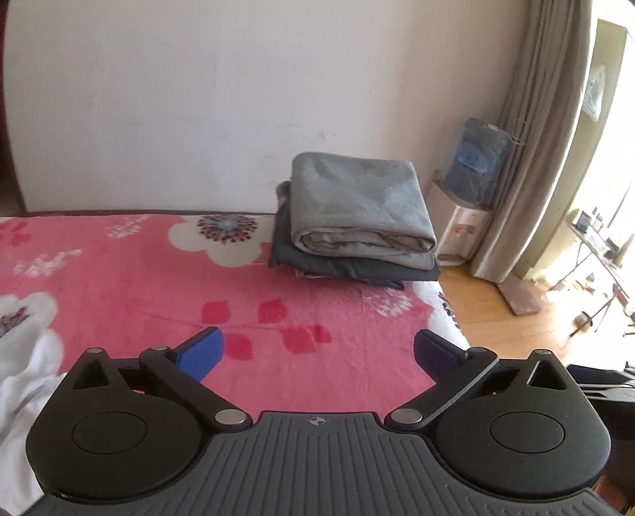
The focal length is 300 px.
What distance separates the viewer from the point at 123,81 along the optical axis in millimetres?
828

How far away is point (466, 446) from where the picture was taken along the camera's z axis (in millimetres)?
47

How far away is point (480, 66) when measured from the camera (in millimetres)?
961

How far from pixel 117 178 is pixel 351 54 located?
1.119m

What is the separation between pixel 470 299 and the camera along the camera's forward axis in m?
1.199

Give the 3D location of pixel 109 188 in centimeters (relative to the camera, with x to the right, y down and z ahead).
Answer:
(-96.4, -32.8, 110.4)

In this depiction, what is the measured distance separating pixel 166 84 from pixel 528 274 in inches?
77.26

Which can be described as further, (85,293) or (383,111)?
(383,111)

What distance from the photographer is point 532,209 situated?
3.501ft

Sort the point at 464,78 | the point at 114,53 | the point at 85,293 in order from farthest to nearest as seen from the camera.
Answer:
the point at 464,78 → the point at 114,53 → the point at 85,293

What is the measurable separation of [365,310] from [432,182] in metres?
1.149

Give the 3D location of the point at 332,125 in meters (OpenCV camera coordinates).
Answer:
(0.058, -0.541, 1.120)

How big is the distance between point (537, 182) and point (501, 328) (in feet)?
2.162

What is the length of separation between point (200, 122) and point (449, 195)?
1103 millimetres

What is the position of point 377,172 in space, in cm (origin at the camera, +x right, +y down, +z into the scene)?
(8.6, -12.6, 41.6)

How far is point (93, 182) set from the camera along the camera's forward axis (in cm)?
106.6

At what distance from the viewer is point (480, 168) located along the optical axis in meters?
1.108

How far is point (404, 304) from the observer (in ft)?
1.318

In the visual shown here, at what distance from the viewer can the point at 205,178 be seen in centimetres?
117.6

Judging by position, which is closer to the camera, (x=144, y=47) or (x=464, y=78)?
(x=144, y=47)

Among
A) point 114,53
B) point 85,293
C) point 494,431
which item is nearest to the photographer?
point 494,431

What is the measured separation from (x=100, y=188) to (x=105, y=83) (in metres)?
0.498

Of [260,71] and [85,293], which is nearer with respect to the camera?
[85,293]
